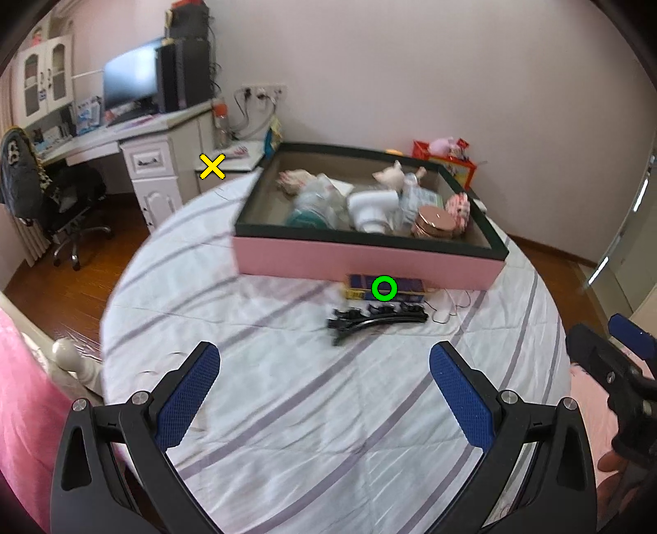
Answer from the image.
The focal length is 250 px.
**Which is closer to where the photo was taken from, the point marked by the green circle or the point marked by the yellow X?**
The point marked by the green circle is closer to the camera.

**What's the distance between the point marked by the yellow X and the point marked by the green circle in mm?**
About 1136 mm.

